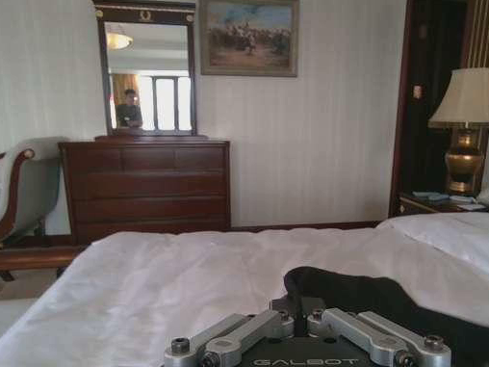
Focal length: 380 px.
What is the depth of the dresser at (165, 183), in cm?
264.6
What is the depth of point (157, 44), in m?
2.929
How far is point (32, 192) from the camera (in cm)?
250.8
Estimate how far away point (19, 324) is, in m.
0.726
